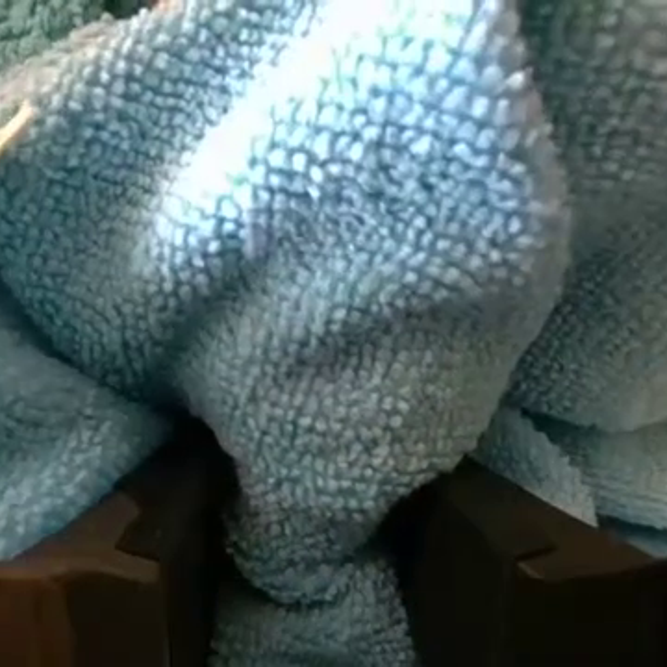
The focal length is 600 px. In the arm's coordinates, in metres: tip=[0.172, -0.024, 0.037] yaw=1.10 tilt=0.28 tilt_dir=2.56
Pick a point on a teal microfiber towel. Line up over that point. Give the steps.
Teal microfiber towel: pixel (369, 230)
Going straight down, the gripper lands at: (307, 443)
Gap right in the image: about 0.003 m
Gap up in the image: about 0.035 m
Image right, in the arm's axes = (cos(yaw), sin(yaw)) = (cos(1.10), sin(1.10)) = (0.454, 0.891)
Image up, in the arm's axes = (-sin(yaw), cos(yaw)) = (-0.891, 0.454)
Move = gap right * image right + gap up * image up = 0.003 * (0.454, 0.891) + 0.035 * (-0.891, 0.454) = (-0.030, 0.019) m
Target = tip + move = (0.172, -0.024) + (-0.030, 0.019) = (0.142, -0.005) m
Length of the move = sqrt((-0.030)^2 + 0.019^2) = 0.036 m
Lined up to begin with (within 0.02 m)? 0.036 >= 0.02, so no
